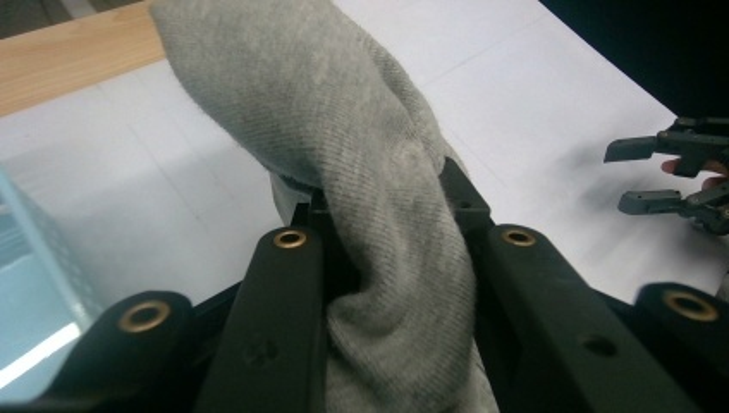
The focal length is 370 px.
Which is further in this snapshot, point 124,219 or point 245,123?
point 124,219

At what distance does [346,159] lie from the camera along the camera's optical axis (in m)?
0.082

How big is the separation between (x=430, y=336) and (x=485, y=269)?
1.9cm

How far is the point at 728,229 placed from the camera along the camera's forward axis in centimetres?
29.3

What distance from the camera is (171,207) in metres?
0.281

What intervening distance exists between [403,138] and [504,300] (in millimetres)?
45

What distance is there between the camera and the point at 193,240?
0.274 meters

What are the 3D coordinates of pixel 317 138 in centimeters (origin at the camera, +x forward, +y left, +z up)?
(8.3, 1.0, 1.5)

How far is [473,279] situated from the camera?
8.2cm

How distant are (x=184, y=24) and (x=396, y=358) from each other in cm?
9.2

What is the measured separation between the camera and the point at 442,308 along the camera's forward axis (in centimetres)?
7.9

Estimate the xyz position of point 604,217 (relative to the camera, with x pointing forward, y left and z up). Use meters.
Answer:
(0.370, -0.242, -0.012)

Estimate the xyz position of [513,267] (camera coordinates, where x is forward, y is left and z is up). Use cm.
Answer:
(6.9, -2.8, -1.1)

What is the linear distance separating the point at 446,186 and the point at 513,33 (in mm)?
461

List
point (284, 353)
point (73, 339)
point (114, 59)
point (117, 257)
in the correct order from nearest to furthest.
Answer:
point (284, 353), point (73, 339), point (117, 257), point (114, 59)

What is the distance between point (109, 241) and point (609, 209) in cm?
44.6

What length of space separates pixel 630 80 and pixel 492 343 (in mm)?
560

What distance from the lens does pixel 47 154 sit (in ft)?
0.911

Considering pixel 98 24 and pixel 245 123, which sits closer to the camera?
pixel 245 123

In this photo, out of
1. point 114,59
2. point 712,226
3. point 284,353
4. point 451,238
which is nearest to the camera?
point 284,353

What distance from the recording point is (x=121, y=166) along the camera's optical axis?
0.286m

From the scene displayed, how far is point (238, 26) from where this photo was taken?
0.089 meters
